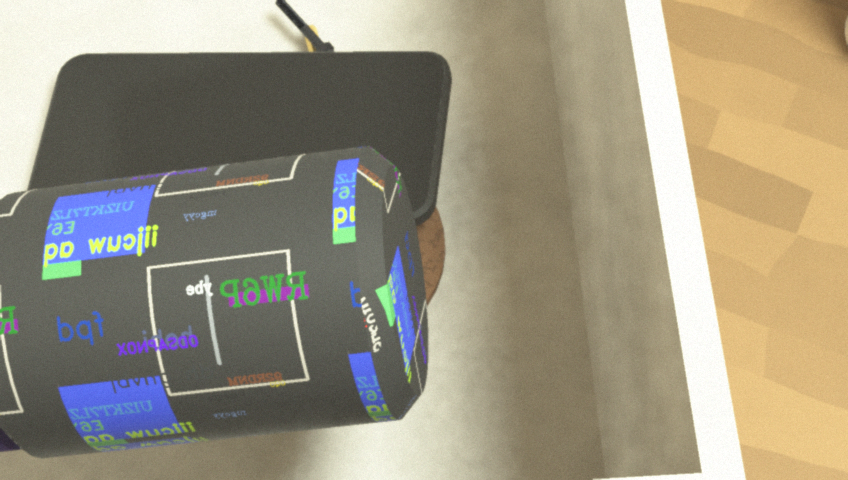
Less than 0.3 metres between the lens and the bolt at 303,27?
(A) Yes
(B) No
Answer: B
The phone at 244,113: less than 0.4 metres from camera?
(A) No
(B) Yes
Answer: A
If I drew a straight line from the phone at 244,113 to the bolt at 303,27, how long would it be?
(A) 0.051 metres
(B) 0.024 metres
Answer: A
